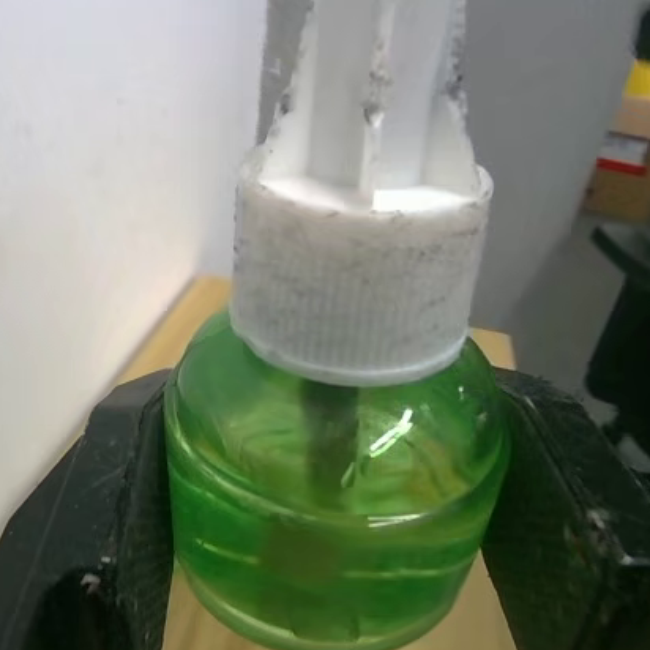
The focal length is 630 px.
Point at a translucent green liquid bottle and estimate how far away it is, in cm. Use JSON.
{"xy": [333, 505], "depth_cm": 6.4}
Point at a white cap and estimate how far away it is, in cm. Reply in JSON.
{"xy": [365, 194], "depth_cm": 5.5}
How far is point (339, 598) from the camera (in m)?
0.069
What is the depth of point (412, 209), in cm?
5.4
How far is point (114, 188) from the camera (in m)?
0.376
